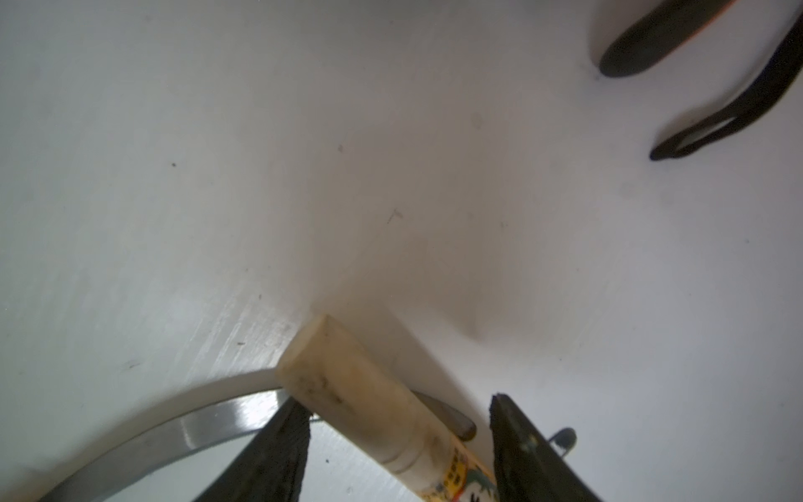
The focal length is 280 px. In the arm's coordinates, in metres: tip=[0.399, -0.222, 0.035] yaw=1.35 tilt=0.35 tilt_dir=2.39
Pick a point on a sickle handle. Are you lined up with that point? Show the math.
Sickle handle: at (343, 374)
Where the gripper would land: (400, 408)
Gap right in the image ≈ -0.018 m
Gap up in the image ≈ 0.020 m
Image right, in the arm's axes = (cos(yaw), sin(yaw)) = (cos(1.35), sin(1.35)) = (0.219, 0.976)
Image up, in the arm's axes = (-sin(yaw), cos(yaw)) = (-0.976, 0.219)
Move = gap right · image right + gap up · image up = -0.018 · (0.219, 0.976) + 0.020 · (-0.976, 0.219) = (-0.023, -0.013) m
New position = tip + move = (0.399, -0.222) + (-0.023, -0.013) = (0.376, -0.235) m
Distance to move = √((-0.023)² + (-0.013)²) = 0.026 m
Lined up (within 0.02 m)? 0.026 ≥ 0.02, so no
